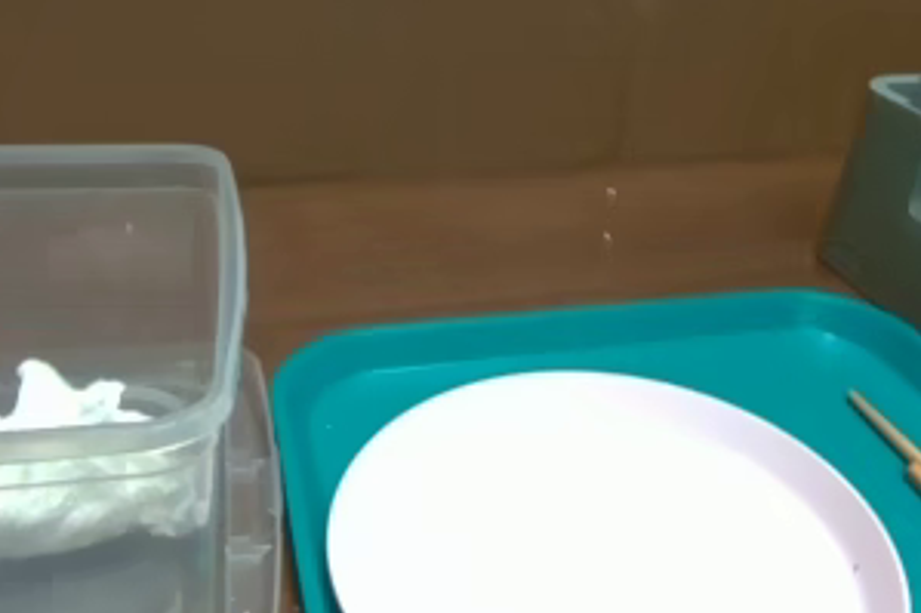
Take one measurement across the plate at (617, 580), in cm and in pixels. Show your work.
Real size ≈ 18.2 cm
Edges: (334, 586), (907, 586)
Size in pixels = 907 - 334 = 573 px
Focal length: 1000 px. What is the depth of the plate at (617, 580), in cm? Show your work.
Depth = focal length * real size / size in pixels = 1000 * 18.2 / 573 = 31.8 cm
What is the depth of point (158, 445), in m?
0.230
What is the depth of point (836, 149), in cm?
72.9
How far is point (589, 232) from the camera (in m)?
0.589
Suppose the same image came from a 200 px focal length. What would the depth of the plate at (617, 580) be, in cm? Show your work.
Depth = focal length * real size / size in pixels = 200 * 18.2 / 573 = 6.4 cm
